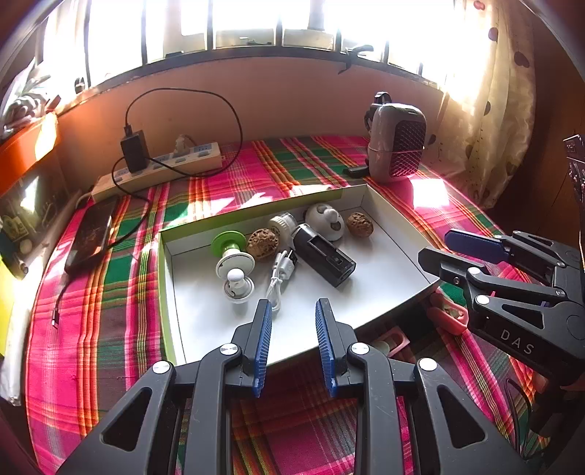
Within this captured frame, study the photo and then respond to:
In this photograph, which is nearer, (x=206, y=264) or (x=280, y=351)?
(x=280, y=351)

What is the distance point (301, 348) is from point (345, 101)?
1.746 feet

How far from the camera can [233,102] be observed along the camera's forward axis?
0.386 metres

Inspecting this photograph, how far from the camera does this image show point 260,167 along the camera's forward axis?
1.183ft

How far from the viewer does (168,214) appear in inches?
10.42

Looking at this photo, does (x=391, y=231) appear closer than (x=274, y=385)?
No

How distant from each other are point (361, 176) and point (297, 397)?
0.336m

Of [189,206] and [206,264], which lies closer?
[206,264]

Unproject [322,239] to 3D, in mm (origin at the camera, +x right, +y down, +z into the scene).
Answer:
(28, -8, 206)

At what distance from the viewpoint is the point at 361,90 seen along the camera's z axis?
0.434 metres

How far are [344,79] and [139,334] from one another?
0.588 m

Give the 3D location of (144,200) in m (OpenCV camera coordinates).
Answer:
(-0.232, -0.075, 0.293)

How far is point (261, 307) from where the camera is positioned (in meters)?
0.108

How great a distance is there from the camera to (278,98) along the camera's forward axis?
0.408 m

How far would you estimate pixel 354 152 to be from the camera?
17.09 inches

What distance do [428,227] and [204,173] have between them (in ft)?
1.168

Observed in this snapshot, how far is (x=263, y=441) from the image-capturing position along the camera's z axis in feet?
0.356

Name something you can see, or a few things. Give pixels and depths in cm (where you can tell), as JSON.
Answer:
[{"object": "phone", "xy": [89, 234]}, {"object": "power strip", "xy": [164, 170], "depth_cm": 31.4}, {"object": "round white gadget", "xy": [325, 221], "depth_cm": 23.0}, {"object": "grey heater", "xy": [396, 142], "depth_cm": 27.9}, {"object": "white cable", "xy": [279, 273]}]
